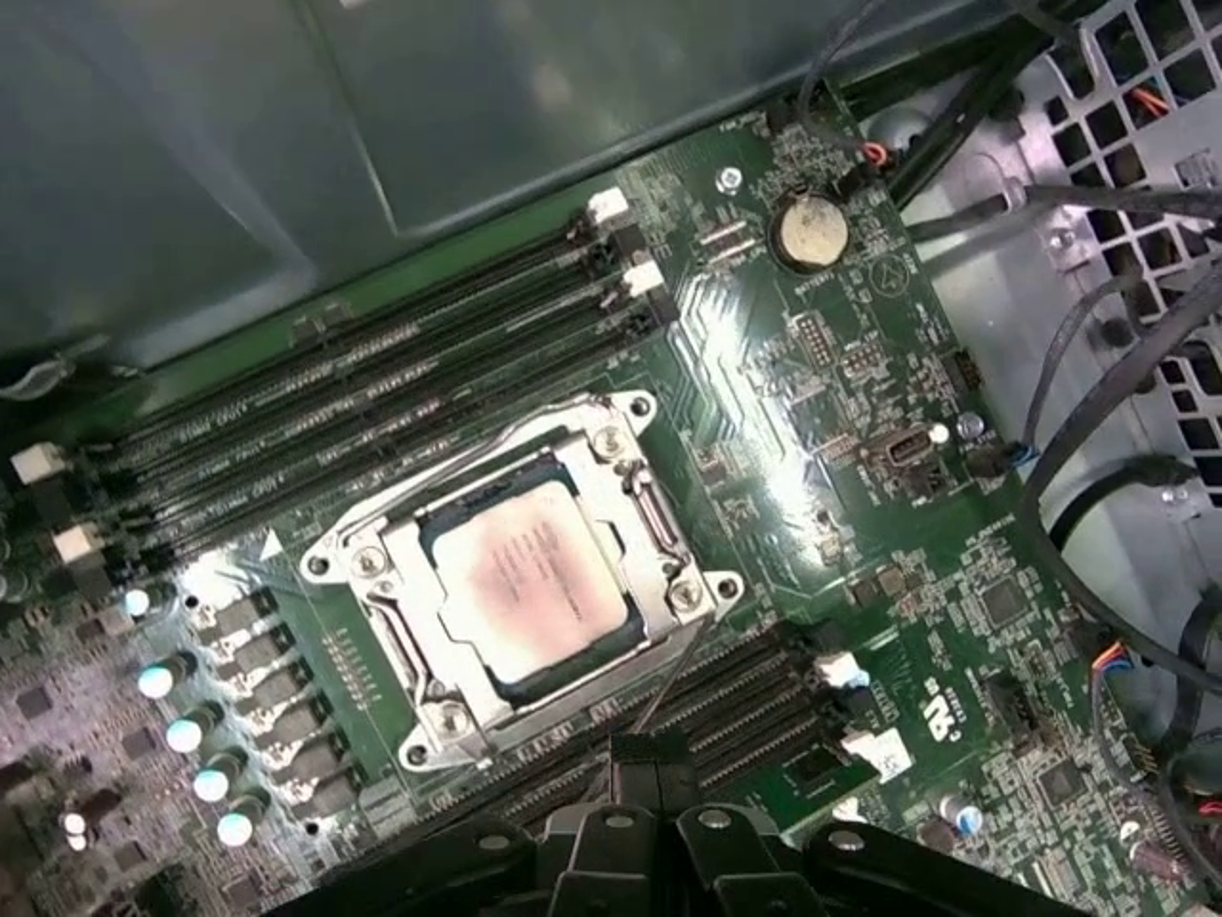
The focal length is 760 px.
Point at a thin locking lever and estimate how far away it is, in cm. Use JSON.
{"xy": [671, 686], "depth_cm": 20.7}
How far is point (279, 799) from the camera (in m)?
0.19
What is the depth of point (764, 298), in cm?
21.5
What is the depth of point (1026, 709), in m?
0.21
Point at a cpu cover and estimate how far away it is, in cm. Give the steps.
Pixel: (640, 509)
Edges: (384, 652), (668, 506)
Apparent size = sqrt((668 - 384)^2 + (652 - 506)^2) = 319 px
Actual size: about 8.3 cm
Distance from the camera = focal length * actual size / apparent size = 760 * 8.3 / 319 = 19.8 cm
